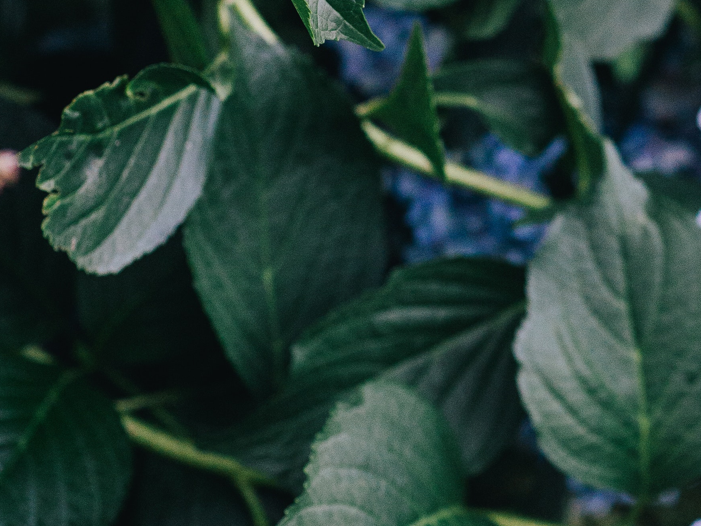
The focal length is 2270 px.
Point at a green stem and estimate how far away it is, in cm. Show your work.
Position in the image: (455, 171)
Edge pixels: (361, 126), (551, 210)
Size in the image = sqrt((551 - 361)**2 + (210 - 126)**2) = 208 px
True size ~ 7.2 cm
Depth = focal length * true size / size in the image = 2270 * 7.2 / 208 = 78.6 cm
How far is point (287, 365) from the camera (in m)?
0.79
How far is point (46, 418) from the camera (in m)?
0.75
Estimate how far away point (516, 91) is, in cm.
82.8
